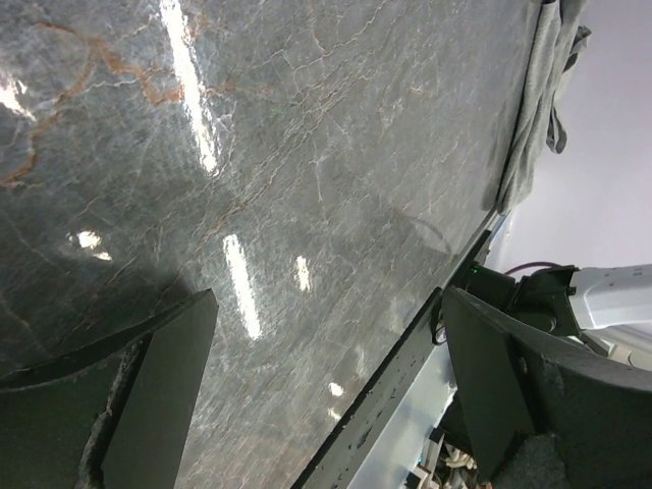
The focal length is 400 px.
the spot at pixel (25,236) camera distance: 9.7cm
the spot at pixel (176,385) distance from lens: 11.1cm
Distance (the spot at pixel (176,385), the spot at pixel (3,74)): 8.4cm
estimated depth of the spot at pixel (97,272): 11.6cm
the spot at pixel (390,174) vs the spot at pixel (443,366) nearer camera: the spot at pixel (390,174)
